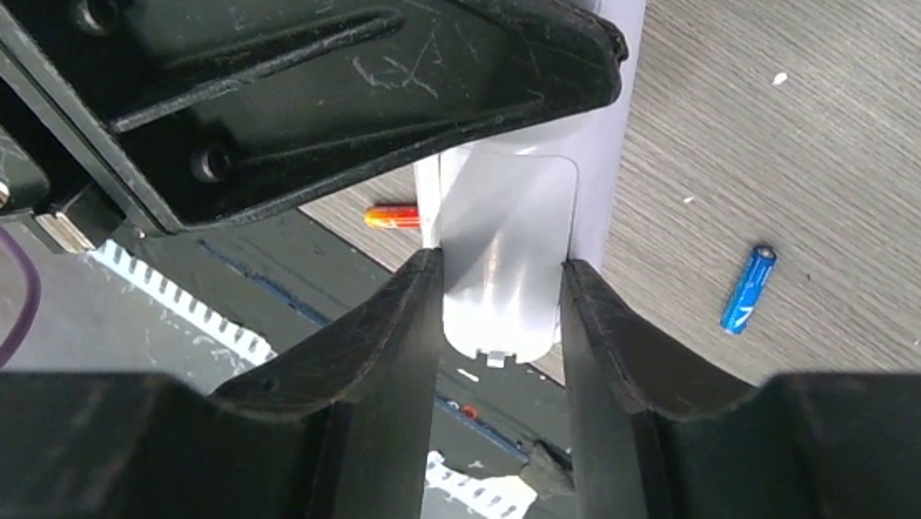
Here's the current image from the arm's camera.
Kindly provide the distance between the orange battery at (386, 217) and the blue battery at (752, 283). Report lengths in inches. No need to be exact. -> 7 inches
